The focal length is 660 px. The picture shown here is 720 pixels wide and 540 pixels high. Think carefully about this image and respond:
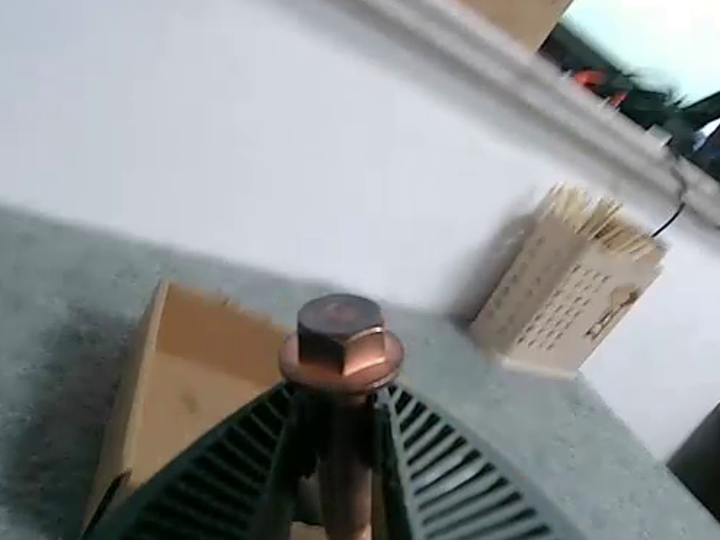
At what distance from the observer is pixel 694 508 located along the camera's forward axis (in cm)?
63.2

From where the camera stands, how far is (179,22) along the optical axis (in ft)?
1.43

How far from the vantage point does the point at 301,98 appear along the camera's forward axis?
50.2 cm

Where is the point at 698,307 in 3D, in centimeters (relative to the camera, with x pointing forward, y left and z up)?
(91.8, -47.5, -5.3)

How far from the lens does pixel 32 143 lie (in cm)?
43.8

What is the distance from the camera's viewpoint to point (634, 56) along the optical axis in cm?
126.8

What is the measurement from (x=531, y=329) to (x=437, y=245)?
136 millimetres

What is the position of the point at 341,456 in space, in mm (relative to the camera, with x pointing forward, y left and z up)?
(123, 4, -35)

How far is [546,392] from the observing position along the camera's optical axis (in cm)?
68.2

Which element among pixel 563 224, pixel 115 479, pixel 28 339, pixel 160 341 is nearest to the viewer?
pixel 115 479

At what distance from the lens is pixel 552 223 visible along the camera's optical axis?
0.68m

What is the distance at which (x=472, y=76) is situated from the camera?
0.56 m

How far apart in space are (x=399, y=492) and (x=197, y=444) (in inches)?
1.35

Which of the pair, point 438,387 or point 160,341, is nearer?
point 160,341

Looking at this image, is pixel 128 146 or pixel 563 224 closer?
pixel 128 146

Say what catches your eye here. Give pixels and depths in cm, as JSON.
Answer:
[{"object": "copper bolt", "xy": [338, 419], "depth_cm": 11.8}, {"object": "small pale slotted box", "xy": [562, 294], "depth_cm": 67.0}]

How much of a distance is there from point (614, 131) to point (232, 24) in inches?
15.42

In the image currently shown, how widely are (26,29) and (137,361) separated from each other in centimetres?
22.2
